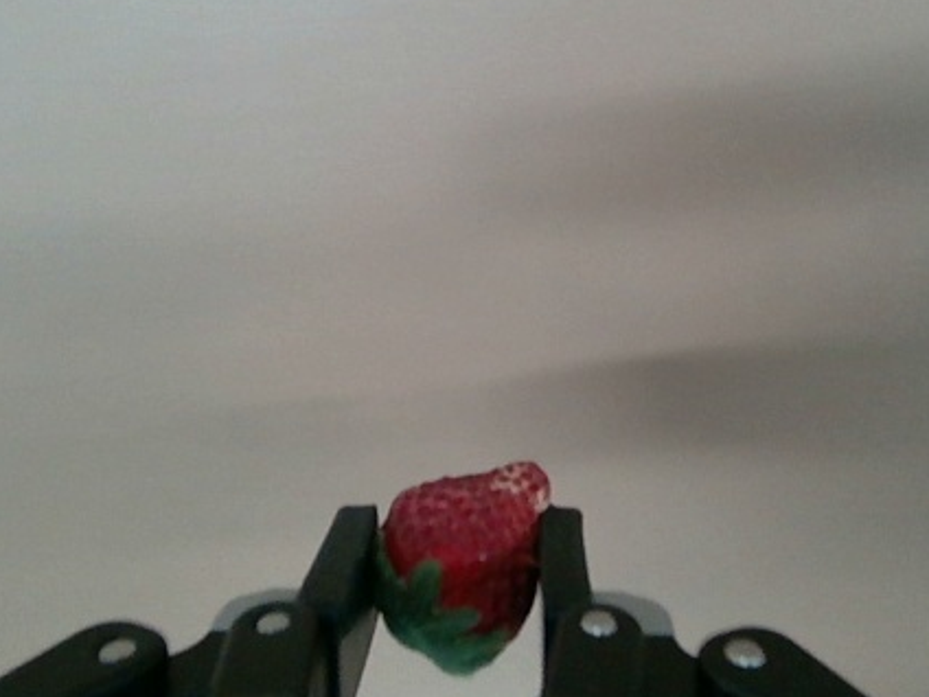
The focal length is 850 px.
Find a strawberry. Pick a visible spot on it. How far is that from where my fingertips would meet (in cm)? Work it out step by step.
Where the fingertips would meet: at (462, 557), depth: about 16.4 cm
Strawberry: at (456, 560), depth: about 14.0 cm
Ahead = object depth - fingertip depth = 14.0 - 16.4 = -2.4 cm
Right of the fingertips: about 0.1 cm
Down from the fingertips: about -0.8 cm
Total distance = sqrt(ahead^2 + right^2 + down^2) = sqrt((-2.4)^2 + 0.1^2 + (-0.8)^2) = 2.5 cm
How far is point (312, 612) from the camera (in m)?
0.119
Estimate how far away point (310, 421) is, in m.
0.272
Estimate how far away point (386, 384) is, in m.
0.265
